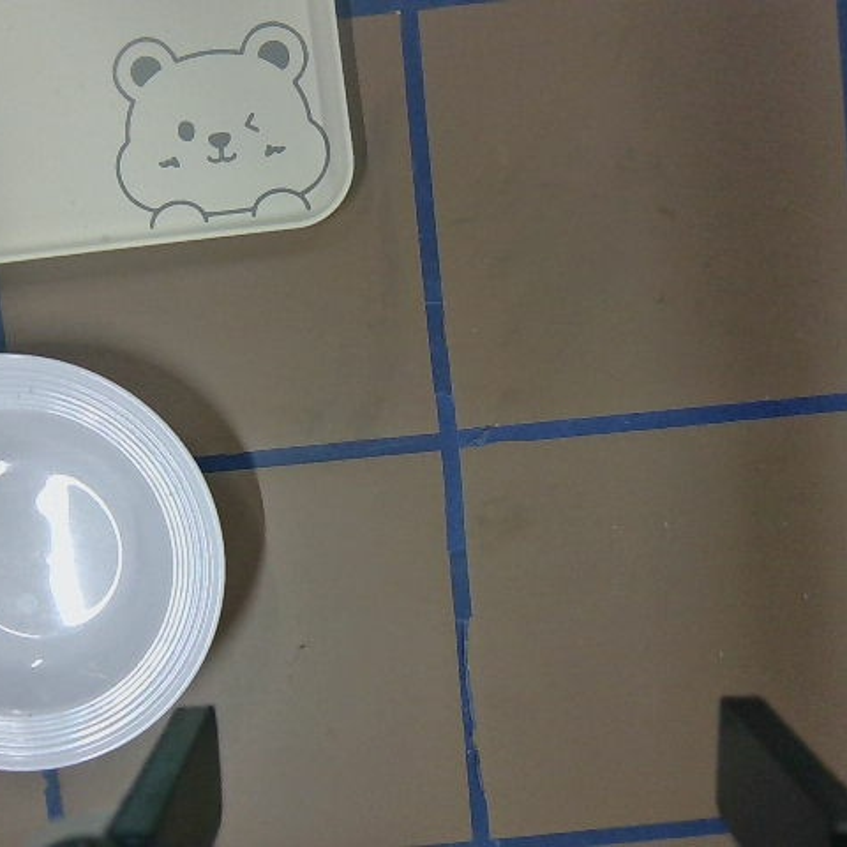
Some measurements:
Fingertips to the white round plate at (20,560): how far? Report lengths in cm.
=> Around 38.1 centimetres, I'd say.
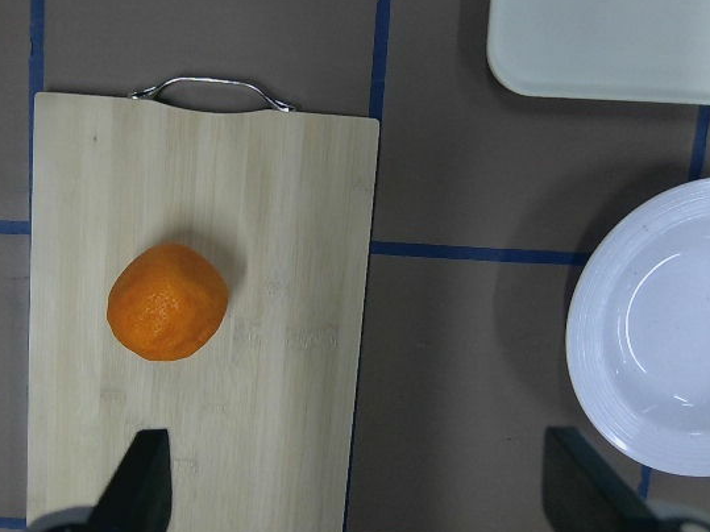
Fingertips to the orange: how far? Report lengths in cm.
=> Around 24.1 centimetres, I'd say.
